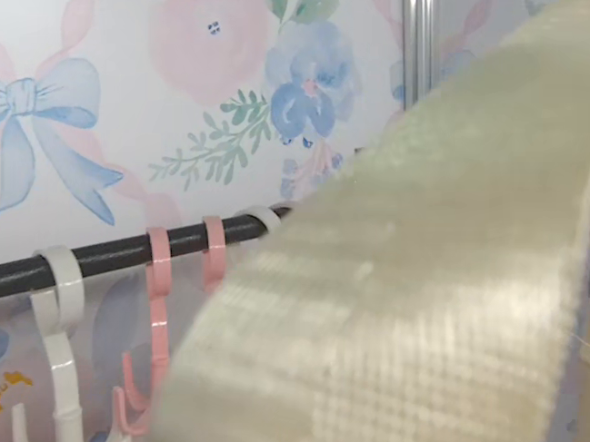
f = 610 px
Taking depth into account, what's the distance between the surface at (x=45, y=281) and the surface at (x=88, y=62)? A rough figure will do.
0.30 meters
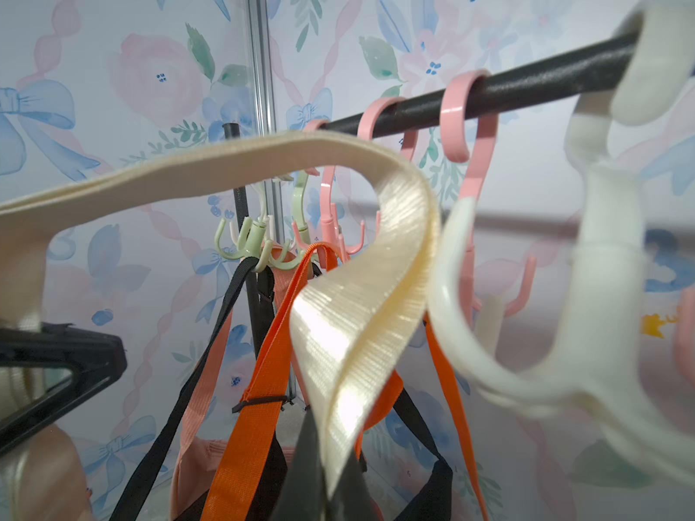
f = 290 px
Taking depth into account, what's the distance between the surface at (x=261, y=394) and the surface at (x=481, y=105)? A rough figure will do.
0.23 meters
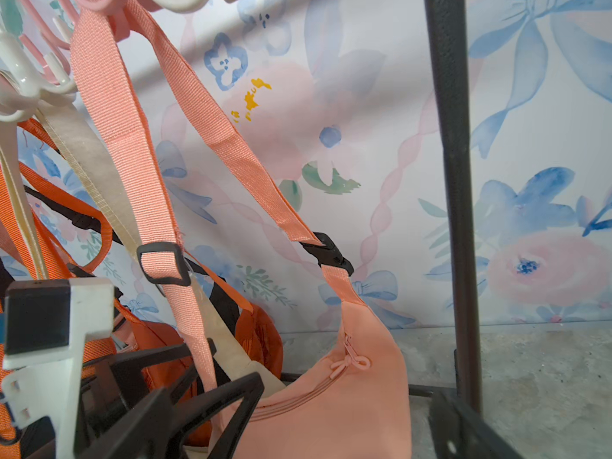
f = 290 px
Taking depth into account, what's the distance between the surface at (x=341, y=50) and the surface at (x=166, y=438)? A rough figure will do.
0.39 meters
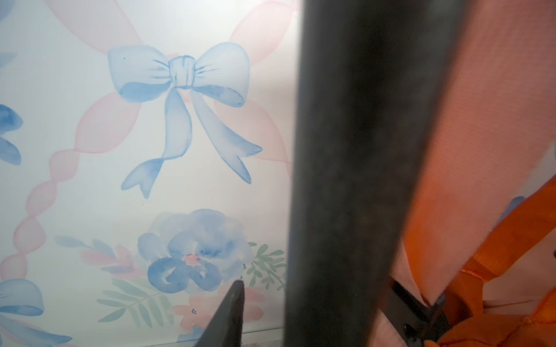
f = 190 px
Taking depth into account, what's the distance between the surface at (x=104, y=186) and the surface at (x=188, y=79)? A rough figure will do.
0.15 meters
